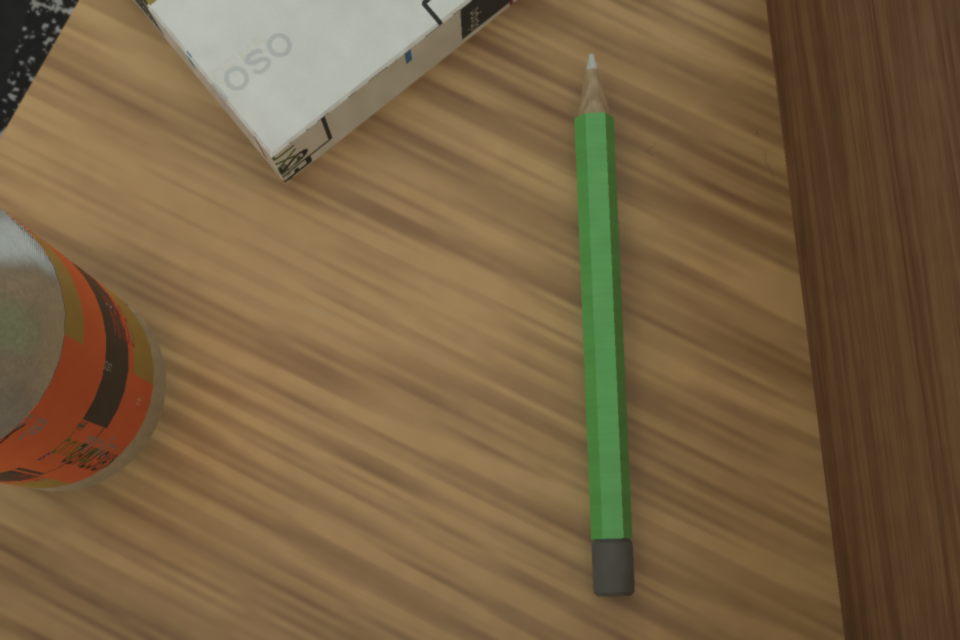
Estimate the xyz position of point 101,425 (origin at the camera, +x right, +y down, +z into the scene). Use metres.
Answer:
(-0.087, 0.024, 0.350)

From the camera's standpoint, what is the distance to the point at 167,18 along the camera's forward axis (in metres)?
0.388

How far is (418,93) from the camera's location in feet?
1.352

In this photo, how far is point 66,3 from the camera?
1254mm

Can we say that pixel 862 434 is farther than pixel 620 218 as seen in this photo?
No

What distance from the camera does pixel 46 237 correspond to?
40.6 cm

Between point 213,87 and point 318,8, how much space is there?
0.034m

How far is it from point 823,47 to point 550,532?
0.139 m

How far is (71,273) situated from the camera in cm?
32.4

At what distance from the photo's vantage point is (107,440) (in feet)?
1.190

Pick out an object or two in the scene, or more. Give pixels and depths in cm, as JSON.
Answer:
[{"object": "pencil", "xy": [603, 343], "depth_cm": 39.0}]

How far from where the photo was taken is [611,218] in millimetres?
397

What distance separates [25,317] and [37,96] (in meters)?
0.146

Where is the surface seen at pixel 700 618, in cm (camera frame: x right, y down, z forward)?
(5.6, 7.6, 38.8)

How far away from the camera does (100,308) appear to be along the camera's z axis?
13.36 inches

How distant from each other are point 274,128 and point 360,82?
2.5 cm

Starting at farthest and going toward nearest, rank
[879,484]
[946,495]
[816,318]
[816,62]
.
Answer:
[816,318], [816,62], [879,484], [946,495]

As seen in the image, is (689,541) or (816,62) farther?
(689,541)
